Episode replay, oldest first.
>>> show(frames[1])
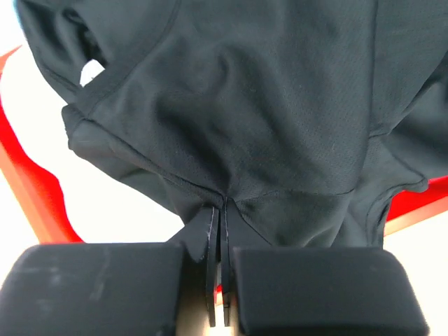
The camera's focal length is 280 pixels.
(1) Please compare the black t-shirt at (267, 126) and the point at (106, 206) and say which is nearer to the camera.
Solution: The black t-shirt at (267, 126)
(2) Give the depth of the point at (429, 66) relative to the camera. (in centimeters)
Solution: 13.2 cm
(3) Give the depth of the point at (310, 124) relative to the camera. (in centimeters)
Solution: 12.4 cm
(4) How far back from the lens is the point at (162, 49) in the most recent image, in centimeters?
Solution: 13.0 cm
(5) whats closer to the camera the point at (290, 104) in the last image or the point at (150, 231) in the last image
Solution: The point at (290, 104) in the last image
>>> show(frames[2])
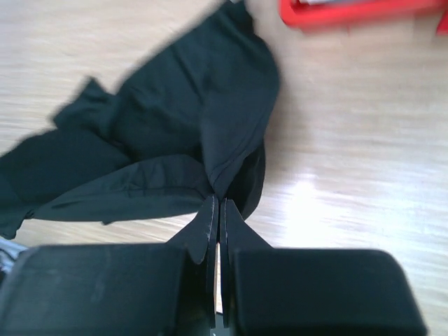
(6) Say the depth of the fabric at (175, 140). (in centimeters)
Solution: 45.9 cm
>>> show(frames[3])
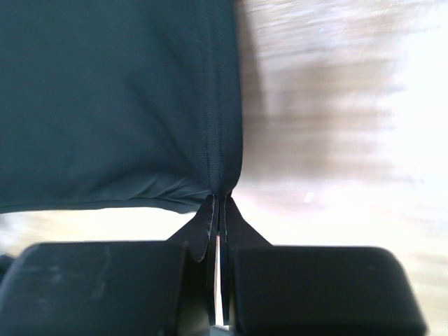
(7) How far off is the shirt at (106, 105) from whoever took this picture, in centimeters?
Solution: 20.4 cm
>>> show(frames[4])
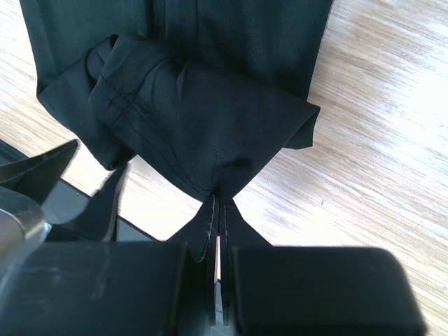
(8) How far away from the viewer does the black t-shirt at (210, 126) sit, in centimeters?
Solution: 14.7 cm
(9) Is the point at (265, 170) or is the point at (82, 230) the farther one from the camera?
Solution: The point at (265, 170)
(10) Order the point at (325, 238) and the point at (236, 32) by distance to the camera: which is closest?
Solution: The point at (236, 32)
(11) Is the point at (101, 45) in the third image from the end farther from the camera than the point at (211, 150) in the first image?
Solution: Yes
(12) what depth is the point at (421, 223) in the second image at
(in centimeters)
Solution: 33.7 cm
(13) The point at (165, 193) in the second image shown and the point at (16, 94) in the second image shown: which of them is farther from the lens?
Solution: The point at (16, 94) in the second image shown
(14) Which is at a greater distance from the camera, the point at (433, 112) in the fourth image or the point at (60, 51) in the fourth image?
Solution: The point at (60, 51) in the fourth image
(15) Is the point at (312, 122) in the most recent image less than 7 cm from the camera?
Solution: No
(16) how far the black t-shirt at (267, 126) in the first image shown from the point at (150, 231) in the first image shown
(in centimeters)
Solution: 15.8 cm
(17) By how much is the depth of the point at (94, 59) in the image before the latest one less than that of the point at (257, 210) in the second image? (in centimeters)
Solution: 22.8 cm
